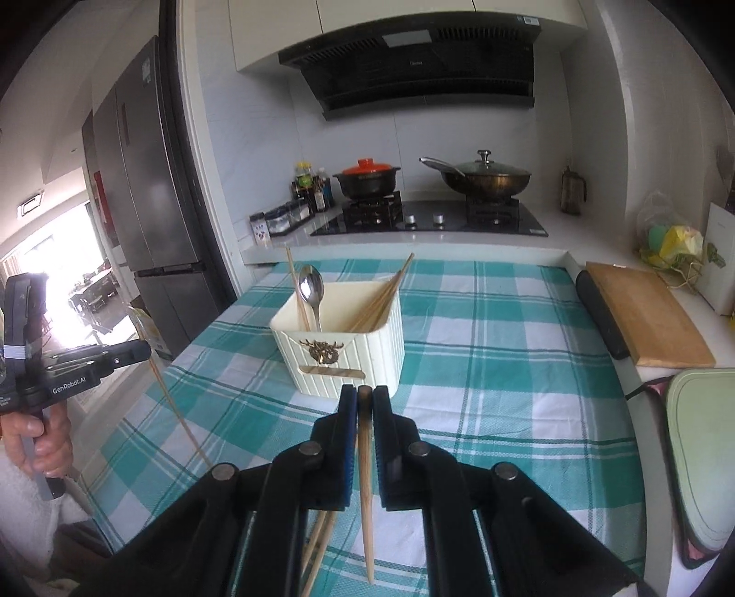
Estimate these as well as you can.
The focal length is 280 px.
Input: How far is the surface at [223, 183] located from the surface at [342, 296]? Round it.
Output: 0.71 m
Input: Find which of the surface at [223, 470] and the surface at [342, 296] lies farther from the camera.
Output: the surface at [342, 296]
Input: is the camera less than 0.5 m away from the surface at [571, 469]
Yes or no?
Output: yes
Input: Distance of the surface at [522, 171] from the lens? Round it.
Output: 0.71 m
